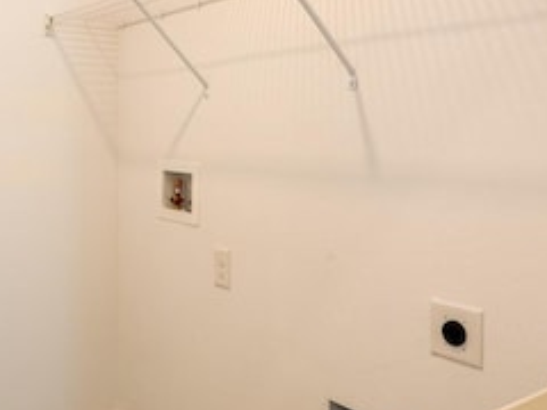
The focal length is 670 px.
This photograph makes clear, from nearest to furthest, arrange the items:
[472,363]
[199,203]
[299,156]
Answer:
[472,363]
[299,156]
[199,203]

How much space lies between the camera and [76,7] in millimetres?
2372

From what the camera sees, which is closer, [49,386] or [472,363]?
[472,363]

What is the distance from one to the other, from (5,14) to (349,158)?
1.34 m

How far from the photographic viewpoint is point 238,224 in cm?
202

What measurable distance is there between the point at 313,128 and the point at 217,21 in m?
0.52

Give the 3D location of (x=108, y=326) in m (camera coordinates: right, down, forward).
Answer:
(-0.65, 0.47, 2.59)

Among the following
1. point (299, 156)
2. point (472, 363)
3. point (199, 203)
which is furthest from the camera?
point (199, 203)

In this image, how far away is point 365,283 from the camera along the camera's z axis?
5.51 feet

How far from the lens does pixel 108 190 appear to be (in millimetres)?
2538

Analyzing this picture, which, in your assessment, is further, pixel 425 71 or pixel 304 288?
pixel 304 288

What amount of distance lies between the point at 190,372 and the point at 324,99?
41.6 inches

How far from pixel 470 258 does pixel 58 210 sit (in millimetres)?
1507

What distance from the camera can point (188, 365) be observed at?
7.42ft

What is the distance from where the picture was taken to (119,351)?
2616 mm

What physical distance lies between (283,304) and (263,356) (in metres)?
0.19

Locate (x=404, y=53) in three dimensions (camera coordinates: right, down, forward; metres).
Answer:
(0.28, -0.34, 1.54)

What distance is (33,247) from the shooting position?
2344 millimetres

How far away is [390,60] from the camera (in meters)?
1.57

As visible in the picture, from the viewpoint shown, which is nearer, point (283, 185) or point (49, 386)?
point (283, 185)

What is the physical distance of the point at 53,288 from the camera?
241cm

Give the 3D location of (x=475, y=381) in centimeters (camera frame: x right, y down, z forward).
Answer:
(40, 36, 149)

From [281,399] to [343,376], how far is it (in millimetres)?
260
